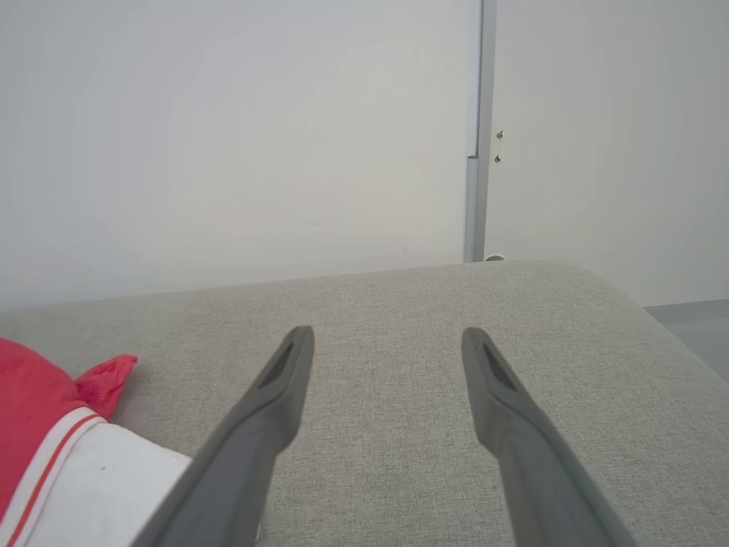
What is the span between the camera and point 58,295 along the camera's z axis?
66.8 cm

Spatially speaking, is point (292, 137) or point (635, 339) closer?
point (635, 339)

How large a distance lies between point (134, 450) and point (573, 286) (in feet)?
1.405

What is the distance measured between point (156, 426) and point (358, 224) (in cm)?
43.2

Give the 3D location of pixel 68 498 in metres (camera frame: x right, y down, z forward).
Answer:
(-0.151, 0.115, 0.193)

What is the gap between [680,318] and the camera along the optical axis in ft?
2.805

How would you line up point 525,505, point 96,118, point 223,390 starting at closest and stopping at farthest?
point 525,505, point 223,390, point 96,118

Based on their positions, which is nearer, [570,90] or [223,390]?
[223,390]

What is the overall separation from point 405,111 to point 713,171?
0.613m

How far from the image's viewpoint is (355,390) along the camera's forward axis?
29.5 cm

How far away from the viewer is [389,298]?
1.347 feet

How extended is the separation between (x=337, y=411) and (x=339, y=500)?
64 millimetres

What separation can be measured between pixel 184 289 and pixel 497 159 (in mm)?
588

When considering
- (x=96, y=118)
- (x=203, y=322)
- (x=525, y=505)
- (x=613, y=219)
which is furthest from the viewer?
(x=613, y=219)

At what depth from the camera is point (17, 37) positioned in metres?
0.488

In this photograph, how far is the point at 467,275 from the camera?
1.468 feet

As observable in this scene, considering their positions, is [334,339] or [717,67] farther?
[717,67]

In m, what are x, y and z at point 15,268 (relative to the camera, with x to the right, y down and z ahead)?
(-0.585, -0.008, 0.640)

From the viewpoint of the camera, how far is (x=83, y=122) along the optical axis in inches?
21.38

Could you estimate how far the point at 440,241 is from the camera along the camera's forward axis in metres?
0.662

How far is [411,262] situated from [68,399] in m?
0.525

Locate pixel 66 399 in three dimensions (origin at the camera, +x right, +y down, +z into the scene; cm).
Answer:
(-17.8, 7.6, 22.8)

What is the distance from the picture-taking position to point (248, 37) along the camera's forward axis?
1.680 feet
